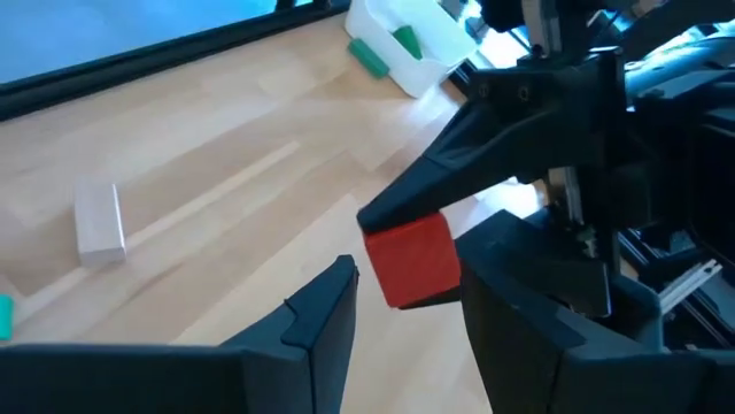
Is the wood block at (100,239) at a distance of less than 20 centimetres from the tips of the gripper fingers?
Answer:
No
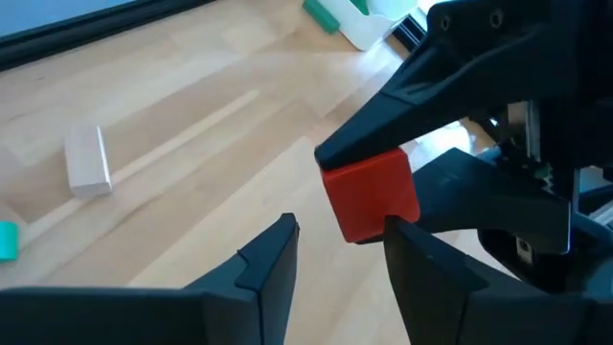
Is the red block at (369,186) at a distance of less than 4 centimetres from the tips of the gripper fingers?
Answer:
Yes
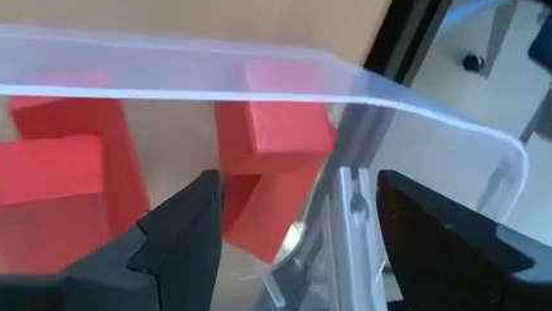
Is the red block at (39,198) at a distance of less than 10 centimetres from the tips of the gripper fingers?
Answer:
Yes
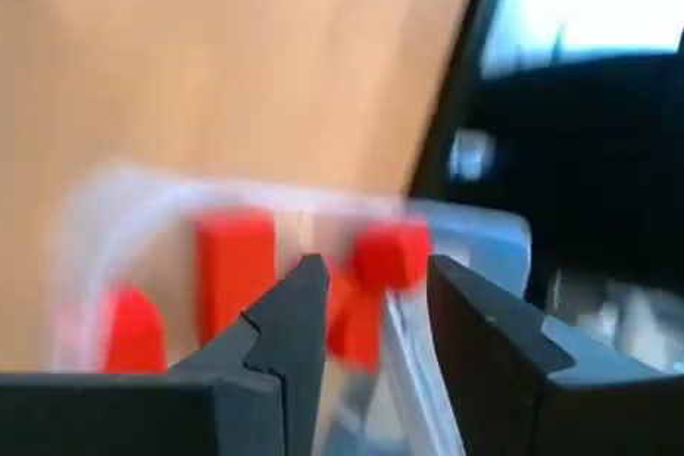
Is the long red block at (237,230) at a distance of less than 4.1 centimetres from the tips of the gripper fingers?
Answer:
No
